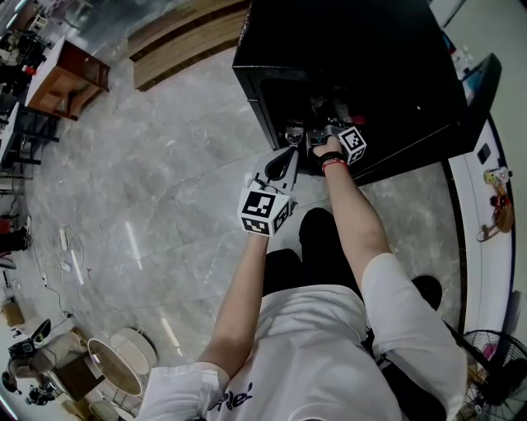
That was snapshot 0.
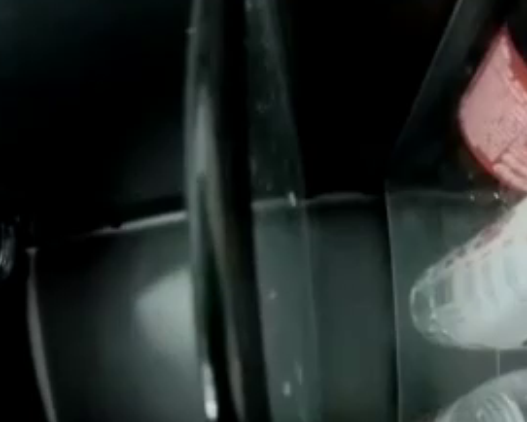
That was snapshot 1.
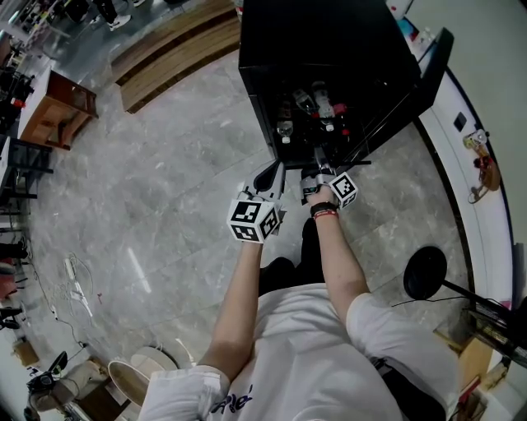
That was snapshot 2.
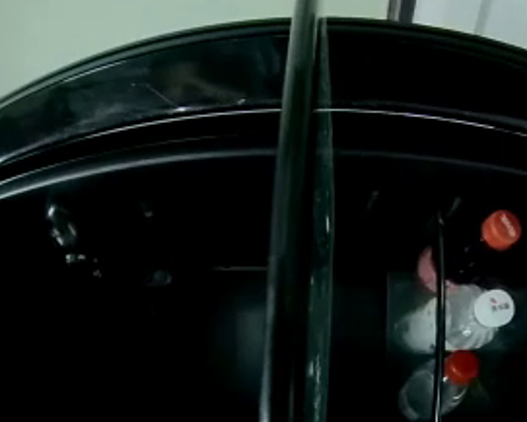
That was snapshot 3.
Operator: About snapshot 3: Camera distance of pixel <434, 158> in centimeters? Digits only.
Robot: 19.3
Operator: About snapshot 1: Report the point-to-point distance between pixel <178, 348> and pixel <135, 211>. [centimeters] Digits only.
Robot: 14.4
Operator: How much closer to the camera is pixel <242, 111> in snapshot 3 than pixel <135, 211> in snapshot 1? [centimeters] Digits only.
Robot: 9.3
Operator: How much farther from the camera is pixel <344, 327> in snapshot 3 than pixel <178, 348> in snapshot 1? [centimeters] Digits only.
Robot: 16.4
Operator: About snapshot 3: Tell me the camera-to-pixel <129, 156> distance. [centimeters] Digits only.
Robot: 22.9
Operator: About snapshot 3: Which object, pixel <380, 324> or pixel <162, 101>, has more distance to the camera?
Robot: pixel <380, 324>
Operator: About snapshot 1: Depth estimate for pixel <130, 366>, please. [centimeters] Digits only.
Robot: 26.7
